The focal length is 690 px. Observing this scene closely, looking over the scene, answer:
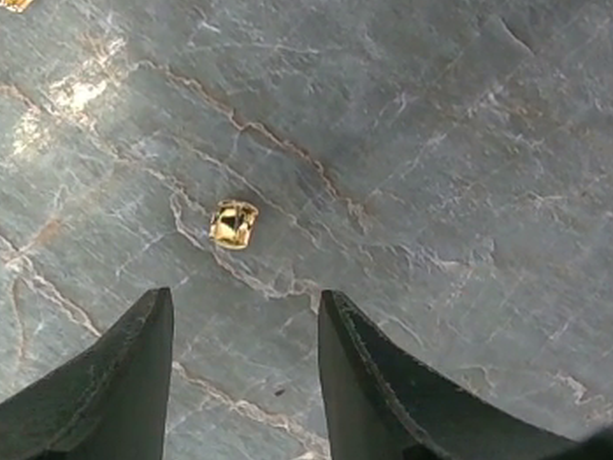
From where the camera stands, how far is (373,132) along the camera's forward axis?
0.492 ft

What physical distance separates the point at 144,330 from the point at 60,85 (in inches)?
2.25

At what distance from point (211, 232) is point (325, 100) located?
4.0cm

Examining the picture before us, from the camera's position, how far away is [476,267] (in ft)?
0.568

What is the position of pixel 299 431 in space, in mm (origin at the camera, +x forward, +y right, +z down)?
(202, -2, 58)

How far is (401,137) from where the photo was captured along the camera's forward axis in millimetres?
151

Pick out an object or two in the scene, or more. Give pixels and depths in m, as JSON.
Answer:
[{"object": "tiny gold bead", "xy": [236, 223], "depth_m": 0.158}, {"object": "counter", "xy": [540, 53], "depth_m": 0.143}]

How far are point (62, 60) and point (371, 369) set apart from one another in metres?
0.087

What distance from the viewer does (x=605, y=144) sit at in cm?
15.6

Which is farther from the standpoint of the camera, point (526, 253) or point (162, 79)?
point (526, 253)

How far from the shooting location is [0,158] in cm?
14.6

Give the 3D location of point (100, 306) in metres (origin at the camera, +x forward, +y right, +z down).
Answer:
(0.171, -0.052, 0.019)

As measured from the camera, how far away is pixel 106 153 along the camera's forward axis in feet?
0.484

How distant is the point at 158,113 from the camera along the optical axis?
143 millimetres

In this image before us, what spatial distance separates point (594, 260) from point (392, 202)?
0.179 feet

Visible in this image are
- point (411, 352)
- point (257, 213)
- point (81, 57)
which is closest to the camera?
point (81, 57)

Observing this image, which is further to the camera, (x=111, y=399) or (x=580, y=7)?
(x=580, y=7)

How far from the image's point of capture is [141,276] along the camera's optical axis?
0.547ft
